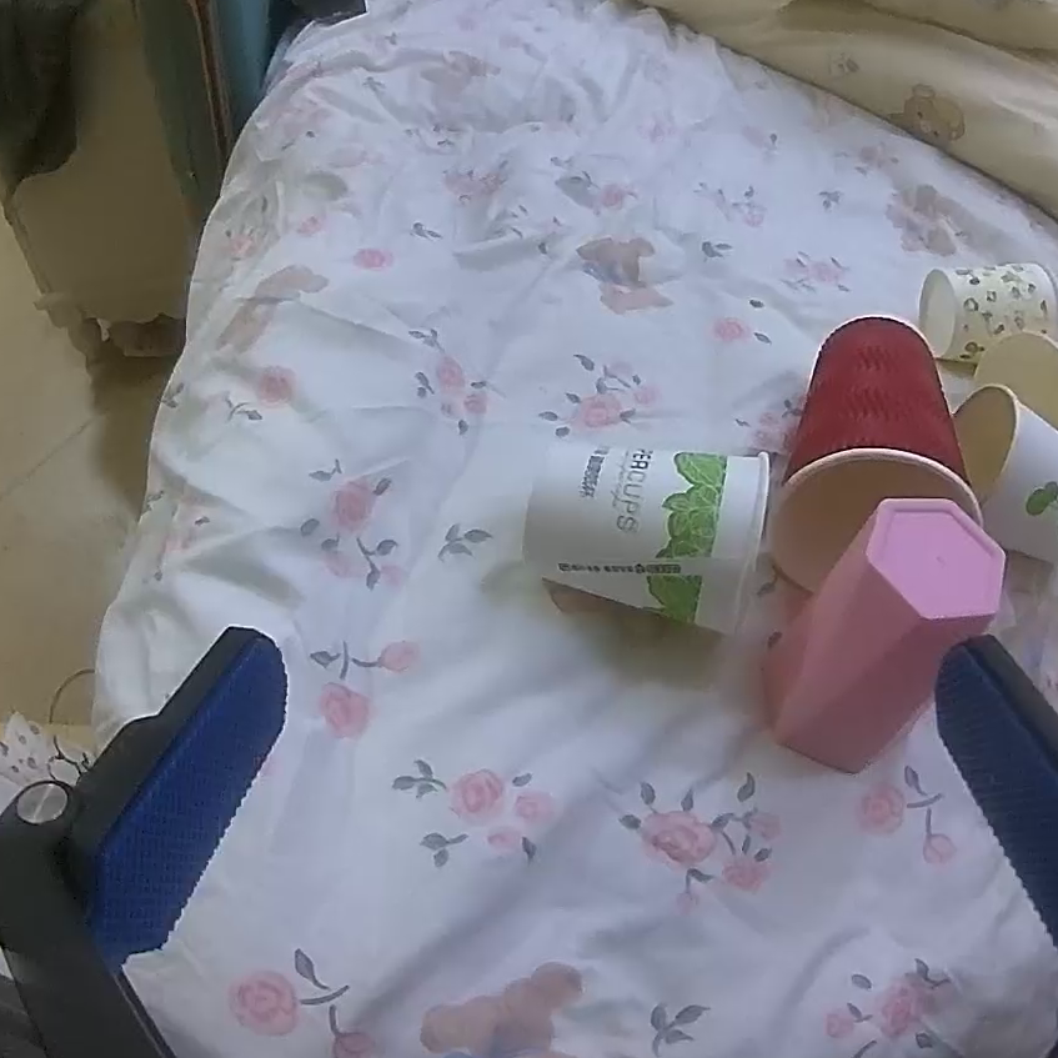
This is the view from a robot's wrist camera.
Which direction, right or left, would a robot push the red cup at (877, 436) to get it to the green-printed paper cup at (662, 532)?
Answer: left
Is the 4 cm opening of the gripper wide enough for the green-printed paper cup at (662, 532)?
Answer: Nope.
